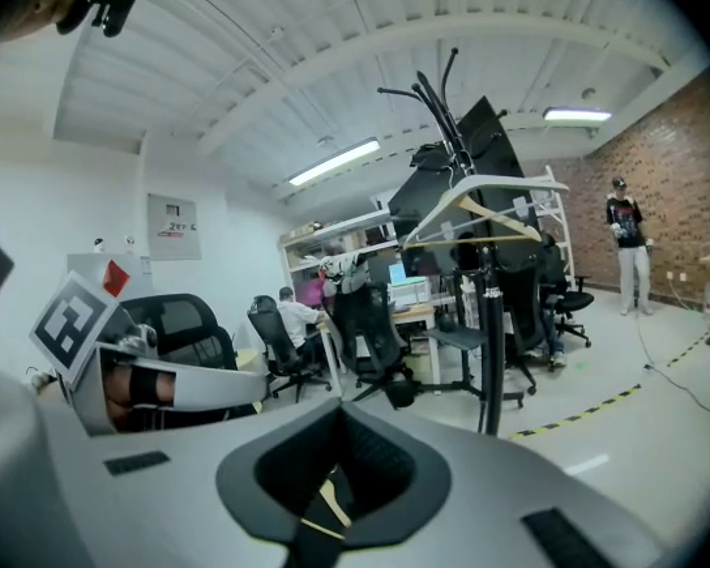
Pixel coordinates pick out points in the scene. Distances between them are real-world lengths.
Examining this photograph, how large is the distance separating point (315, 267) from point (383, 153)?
2.064 meters

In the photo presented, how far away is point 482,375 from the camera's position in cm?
115.4

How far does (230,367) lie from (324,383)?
1.482 meters

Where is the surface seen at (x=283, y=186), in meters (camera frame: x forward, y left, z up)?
(3.010, 1.170, 1.663)

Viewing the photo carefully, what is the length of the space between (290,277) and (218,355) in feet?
8.024

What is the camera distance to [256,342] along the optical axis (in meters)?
1.972

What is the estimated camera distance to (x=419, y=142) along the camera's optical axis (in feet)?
8.380

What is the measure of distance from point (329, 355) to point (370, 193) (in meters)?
2.809

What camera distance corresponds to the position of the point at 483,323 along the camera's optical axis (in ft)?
3.712

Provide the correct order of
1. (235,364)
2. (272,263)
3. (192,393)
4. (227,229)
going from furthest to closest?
1. (272,263)
2. (227,229)
3. (235,364)
4. (192,393)

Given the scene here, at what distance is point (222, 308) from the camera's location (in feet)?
5.446

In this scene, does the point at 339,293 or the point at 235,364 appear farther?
the point at 339,293

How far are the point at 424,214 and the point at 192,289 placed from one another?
1.924 m

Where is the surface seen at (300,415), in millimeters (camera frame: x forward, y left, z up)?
(82, 26, -64)

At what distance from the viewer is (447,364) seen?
1936mm

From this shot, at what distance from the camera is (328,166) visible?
211.4cm

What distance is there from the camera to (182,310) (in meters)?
0.497

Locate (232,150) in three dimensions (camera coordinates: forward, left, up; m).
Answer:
(1.887, 1.442, 1.646)

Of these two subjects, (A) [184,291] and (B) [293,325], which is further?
(B) [293,325]

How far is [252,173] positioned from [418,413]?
3477 mm

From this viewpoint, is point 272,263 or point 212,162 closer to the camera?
point 212,162

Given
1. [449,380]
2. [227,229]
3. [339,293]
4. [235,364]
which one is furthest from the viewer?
[227,229]

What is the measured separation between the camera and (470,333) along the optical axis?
1.135 meters
